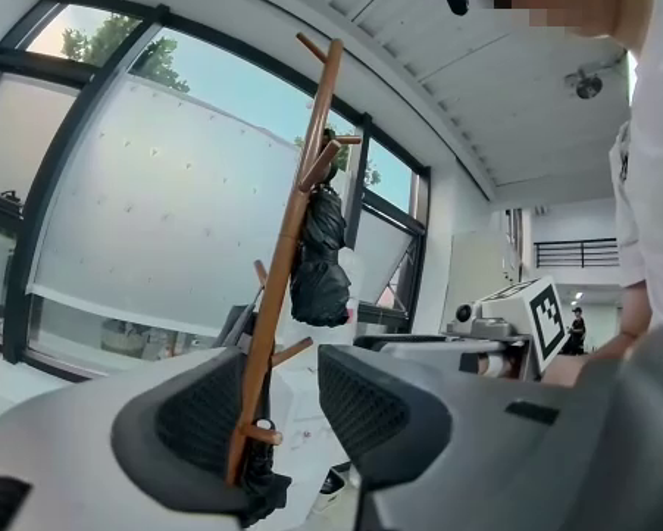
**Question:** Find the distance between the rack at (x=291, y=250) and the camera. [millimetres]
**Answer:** 323 millimeters

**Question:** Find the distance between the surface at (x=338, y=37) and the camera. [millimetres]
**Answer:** 1003 millimeters

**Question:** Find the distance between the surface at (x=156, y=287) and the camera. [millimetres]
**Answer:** 863 millimeters

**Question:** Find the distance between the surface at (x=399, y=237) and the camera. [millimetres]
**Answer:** 1974 millimeters

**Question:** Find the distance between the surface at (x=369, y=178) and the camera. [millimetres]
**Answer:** 1716 millimeters

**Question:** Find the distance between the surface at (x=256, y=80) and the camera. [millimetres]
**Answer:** 1107 millimeters

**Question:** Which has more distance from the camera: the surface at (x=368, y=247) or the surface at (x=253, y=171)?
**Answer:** the surface at (x=368, y=247)

